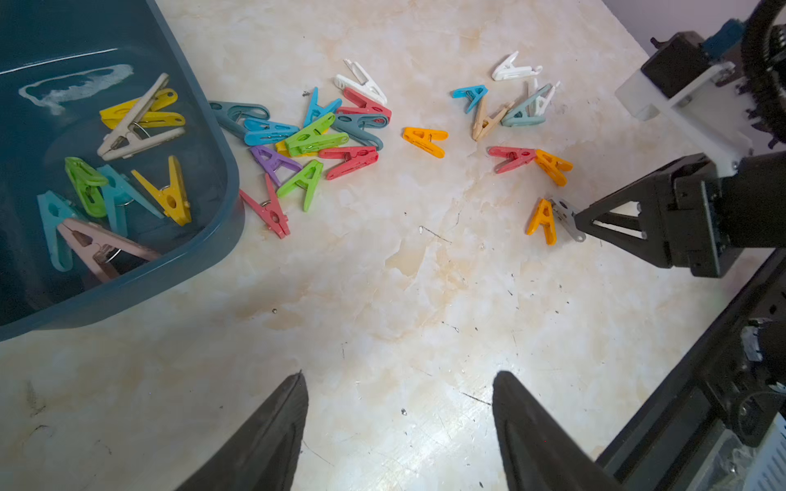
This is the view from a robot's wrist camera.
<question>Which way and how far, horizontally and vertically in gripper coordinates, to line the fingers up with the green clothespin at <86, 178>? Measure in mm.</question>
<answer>Aligning the claw with the green clothespin at <86, 178> in the tool frame takes 223 mm left and 35 mm up.</answer>
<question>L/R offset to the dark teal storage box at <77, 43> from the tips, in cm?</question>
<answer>Something like 27.2 cm left.</answer>
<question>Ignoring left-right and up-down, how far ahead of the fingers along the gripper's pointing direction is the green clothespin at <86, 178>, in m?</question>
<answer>0.133 m in the pointing direction.</answer>
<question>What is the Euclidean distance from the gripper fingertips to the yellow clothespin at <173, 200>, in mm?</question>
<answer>Around 225 mm, I'd say.</answer>
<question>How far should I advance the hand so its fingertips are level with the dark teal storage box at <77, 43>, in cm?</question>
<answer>21.8 cm along the approach axis.</answer>
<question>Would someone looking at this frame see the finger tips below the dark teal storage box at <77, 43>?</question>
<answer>Yes.</answer>
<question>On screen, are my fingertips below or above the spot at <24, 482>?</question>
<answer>In the camera image, the fingertips are above the spot at <24, 482>.</answer>
